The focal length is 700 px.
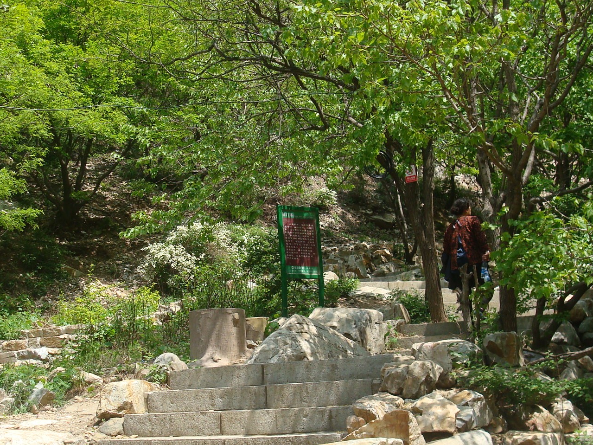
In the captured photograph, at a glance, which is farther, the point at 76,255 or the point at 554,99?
the point at 76,255

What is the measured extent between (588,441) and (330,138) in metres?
5.36

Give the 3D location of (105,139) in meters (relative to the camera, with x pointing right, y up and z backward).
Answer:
(-5.04, 2.18, -18.24)

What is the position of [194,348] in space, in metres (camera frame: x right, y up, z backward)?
(-1.33, -1.63, -8.89)

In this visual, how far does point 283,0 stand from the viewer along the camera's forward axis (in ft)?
30.0

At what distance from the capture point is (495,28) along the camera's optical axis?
677cm

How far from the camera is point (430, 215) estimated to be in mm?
11165

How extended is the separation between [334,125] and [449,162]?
5.58m

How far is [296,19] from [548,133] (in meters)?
4.07

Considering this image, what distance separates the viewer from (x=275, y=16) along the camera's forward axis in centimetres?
1038

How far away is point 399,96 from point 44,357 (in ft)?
25.8

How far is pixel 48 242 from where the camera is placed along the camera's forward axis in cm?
1827

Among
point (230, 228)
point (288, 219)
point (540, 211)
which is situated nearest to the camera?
point (540, 211)

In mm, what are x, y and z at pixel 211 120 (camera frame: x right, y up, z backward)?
(-1258, 1482, -10268)

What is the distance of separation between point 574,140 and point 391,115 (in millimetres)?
2635

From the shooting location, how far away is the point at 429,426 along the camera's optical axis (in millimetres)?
6045

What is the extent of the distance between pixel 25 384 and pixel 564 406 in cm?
641

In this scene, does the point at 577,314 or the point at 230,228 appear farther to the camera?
the point at 230,228

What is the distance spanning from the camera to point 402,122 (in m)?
7.73

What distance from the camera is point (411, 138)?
26.0 feet

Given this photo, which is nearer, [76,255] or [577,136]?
[577,136]

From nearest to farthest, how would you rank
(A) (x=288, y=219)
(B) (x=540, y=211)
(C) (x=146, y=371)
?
(B) (x=540, y=211) → (C) (x=146, y=371) → (A) (x=288, y=219)

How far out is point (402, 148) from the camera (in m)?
10.6
